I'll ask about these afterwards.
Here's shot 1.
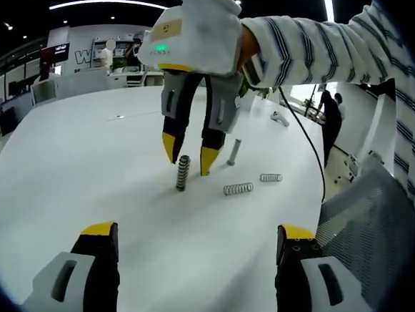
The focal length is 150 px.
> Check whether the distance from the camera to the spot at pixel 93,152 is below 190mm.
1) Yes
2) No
2
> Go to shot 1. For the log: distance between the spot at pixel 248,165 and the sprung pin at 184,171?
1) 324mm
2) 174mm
2
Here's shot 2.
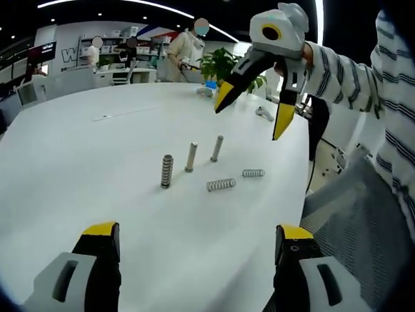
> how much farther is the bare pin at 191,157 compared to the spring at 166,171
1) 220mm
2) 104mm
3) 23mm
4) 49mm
4
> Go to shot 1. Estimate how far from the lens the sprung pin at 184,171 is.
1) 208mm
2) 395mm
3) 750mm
1
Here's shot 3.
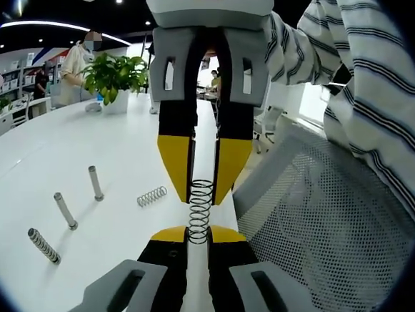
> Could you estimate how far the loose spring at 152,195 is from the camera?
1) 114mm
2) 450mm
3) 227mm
3
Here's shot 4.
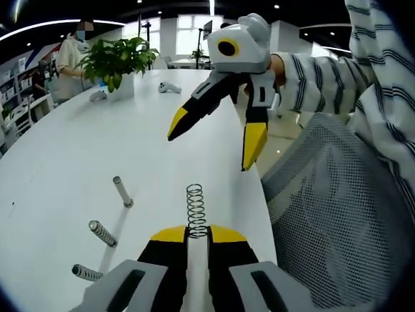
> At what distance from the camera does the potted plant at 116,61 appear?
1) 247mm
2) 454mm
2
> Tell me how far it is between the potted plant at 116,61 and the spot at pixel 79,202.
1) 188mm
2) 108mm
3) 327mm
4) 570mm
4
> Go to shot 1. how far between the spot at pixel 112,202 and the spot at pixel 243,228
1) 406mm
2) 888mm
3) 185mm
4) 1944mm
3
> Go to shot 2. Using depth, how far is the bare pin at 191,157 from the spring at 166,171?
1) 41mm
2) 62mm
2
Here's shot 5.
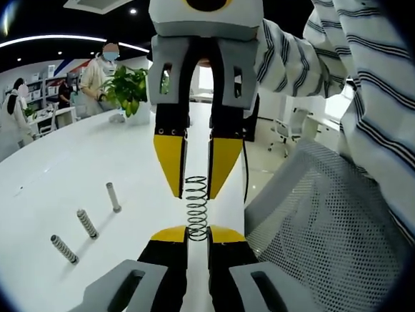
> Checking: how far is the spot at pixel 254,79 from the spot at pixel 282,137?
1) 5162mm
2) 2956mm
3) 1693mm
2
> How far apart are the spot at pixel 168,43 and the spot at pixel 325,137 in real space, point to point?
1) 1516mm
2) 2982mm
2
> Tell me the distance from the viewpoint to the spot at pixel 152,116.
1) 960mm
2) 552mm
1
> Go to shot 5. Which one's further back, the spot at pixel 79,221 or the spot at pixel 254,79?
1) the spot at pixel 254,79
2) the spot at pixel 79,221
2
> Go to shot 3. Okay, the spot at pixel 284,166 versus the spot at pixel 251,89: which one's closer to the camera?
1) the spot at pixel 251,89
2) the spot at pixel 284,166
1
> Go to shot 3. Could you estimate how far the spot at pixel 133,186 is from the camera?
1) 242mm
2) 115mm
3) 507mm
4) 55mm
1
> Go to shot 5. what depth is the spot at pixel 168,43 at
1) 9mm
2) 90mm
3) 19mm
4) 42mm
2
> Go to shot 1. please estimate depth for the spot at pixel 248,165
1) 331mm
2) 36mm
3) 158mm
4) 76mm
1
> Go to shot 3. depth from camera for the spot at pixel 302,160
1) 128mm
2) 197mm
2
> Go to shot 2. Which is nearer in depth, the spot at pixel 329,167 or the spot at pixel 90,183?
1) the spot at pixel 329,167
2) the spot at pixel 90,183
2
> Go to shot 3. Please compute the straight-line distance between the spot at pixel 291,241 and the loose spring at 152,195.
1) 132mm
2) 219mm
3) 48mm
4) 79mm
2
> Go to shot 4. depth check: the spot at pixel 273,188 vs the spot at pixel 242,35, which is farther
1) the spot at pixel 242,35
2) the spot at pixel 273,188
2
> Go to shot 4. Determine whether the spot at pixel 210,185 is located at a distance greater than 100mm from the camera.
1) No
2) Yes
2
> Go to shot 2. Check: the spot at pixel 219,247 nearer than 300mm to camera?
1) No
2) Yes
2
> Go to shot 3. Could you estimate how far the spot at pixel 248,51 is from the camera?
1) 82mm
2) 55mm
1
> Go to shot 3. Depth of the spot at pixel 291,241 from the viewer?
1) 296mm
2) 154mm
2
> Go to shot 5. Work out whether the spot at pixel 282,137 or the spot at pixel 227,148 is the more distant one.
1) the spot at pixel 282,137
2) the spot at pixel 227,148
1
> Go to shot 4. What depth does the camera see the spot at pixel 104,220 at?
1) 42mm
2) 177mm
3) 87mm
2
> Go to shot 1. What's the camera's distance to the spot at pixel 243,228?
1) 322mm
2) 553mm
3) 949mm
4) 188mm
4
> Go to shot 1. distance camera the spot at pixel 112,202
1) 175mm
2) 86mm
1
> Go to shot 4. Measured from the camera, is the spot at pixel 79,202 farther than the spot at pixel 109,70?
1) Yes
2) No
2
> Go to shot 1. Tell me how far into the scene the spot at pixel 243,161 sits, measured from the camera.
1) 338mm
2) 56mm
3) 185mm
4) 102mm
1
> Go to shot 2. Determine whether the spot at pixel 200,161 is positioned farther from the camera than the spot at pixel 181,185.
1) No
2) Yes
2
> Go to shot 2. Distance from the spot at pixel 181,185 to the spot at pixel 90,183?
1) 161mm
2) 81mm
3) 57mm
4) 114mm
1
